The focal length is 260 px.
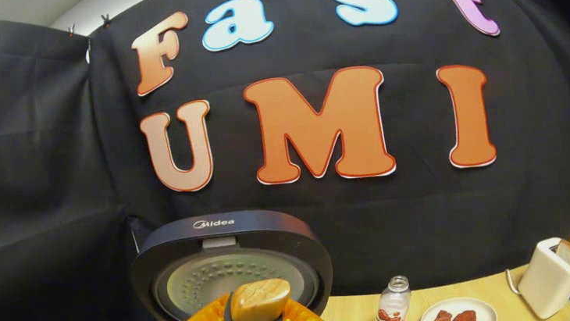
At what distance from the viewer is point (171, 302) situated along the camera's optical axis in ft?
0.77

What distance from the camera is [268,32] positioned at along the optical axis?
655 mm

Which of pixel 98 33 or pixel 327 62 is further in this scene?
pixel 98 33

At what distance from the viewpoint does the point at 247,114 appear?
2.254ft

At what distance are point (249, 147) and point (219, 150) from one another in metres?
0.10

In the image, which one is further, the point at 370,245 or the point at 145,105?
the point at 145,105

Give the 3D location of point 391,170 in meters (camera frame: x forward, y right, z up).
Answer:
(0.610, 0.281, -0.025)

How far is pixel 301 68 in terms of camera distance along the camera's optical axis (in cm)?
64.2

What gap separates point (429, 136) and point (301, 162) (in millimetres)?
363

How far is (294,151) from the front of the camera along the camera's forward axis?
66.8cm

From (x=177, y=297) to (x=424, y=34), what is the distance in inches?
34.17

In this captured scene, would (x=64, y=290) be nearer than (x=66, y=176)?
Yes

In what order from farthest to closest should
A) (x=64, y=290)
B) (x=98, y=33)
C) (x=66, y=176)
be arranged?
(x=98, y=33) > (x=66, y=176) > (x=64, y=290)

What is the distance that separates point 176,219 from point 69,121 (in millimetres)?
654

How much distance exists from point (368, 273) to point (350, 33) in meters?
0.78

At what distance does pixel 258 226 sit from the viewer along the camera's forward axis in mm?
209

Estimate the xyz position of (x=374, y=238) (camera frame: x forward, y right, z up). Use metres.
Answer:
(0.631, 0.257, -0.239)

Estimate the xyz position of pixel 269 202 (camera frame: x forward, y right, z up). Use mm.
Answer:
(706, -43, -138)

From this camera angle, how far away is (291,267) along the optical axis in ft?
0.83

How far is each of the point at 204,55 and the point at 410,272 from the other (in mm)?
991

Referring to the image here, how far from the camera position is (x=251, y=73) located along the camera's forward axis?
0.68 meters

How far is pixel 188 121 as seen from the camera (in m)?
0.74

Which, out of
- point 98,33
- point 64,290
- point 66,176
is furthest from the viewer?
point 98,33
